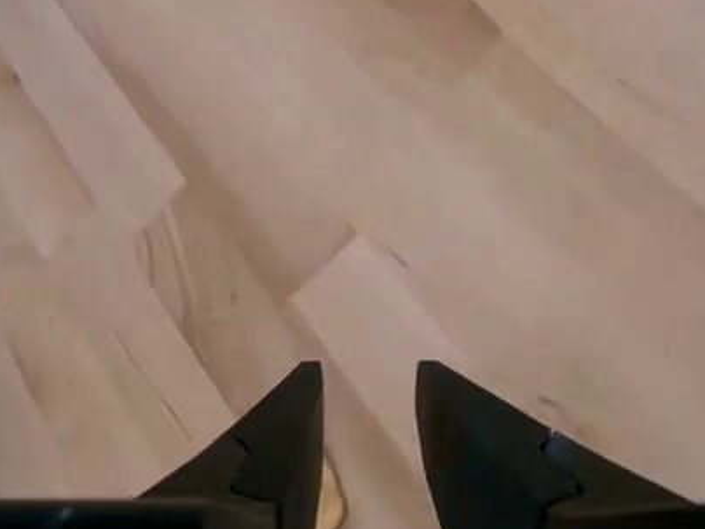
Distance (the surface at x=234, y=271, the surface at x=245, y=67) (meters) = 0.096
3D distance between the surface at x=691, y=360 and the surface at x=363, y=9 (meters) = 0.185
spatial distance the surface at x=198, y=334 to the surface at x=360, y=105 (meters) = 0.122
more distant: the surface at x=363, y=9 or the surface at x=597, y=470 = surface at x=363, y=9
